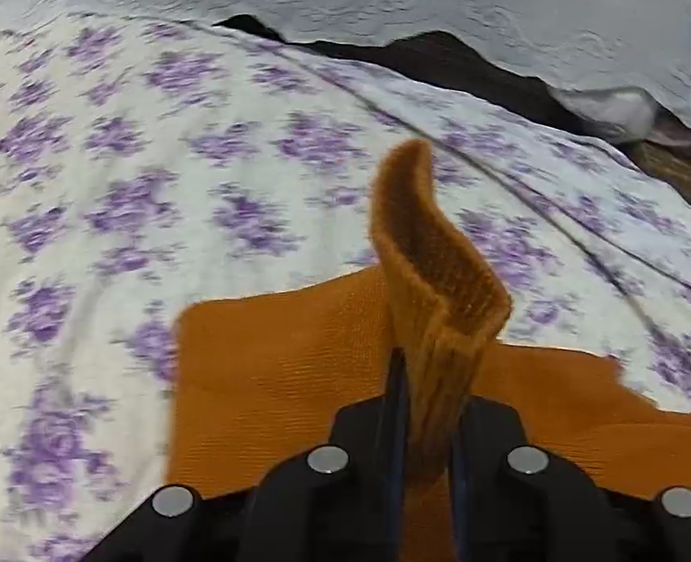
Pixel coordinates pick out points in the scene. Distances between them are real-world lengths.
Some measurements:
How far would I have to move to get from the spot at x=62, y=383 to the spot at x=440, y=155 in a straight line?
That's roughly 12.7 in.
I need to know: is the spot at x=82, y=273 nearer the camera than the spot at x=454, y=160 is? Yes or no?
Yes
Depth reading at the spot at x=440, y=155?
Roughly 15.5 in.
